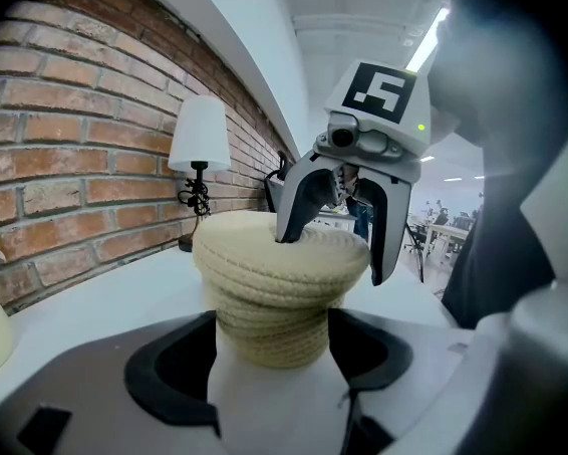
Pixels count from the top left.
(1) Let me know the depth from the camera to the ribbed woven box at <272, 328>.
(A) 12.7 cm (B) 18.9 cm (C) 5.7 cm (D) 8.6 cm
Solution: D
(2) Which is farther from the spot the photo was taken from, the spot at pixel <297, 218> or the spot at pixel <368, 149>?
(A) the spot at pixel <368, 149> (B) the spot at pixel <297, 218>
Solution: B
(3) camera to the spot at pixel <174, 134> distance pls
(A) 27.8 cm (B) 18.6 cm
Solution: A
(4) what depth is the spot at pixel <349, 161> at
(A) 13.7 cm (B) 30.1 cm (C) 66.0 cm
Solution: A
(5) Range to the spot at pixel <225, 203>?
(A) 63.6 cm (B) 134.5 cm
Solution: A
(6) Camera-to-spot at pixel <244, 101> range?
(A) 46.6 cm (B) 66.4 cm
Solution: B
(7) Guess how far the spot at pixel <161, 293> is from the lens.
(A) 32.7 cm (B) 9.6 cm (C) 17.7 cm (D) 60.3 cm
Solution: C
